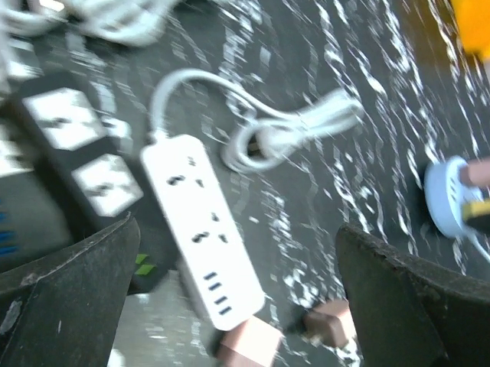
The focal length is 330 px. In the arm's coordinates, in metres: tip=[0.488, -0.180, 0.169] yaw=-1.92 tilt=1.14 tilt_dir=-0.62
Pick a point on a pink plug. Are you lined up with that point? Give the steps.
Pink plug: pixel (485, 172)
Where the gripper would land, going straight down: (162, 235)
Offset right in the picture ≈ 0.412 m
Offset up in the picture ≈ 0.087 m
Picture right, in the arm's axes = (cos(yaw), sin(yaw)) = (cos(-1.92), sin(-1.92)) = (-0.342, -0.940)
Picture up, in the arm's axes = (-sin(yaw), cos(yaw)) = (0.940, -0.342)
Move = offset right * picture right + offset up * picture up = 0.412 * (-0.342, -0.940) + 0.087 * (0.940, -0.342) = (-0.059, -0.417) m
Goal = tip + move = (0.488, -0.180) + (-0.059, -0.417) = (0.429, -0.597) m
Distance to move = sqrt((-0.059)^2 + (-0.417)^2) = 0.421 m
Lined up (within 0.02 m)? 0.421 >= 0.02, so no
